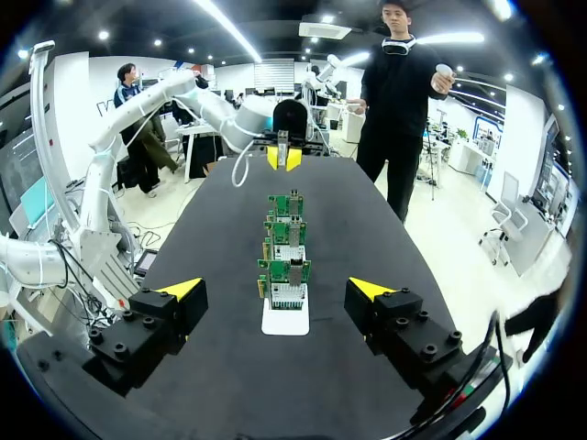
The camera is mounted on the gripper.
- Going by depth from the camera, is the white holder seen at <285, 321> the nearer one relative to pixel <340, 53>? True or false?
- True
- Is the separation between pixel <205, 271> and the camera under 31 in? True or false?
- True
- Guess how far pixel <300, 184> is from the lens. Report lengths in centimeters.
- 68.8 cm
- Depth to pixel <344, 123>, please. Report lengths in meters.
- 3.919 m
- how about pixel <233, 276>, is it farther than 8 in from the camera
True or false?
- True
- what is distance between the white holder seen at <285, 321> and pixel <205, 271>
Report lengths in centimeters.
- 20.4 cm
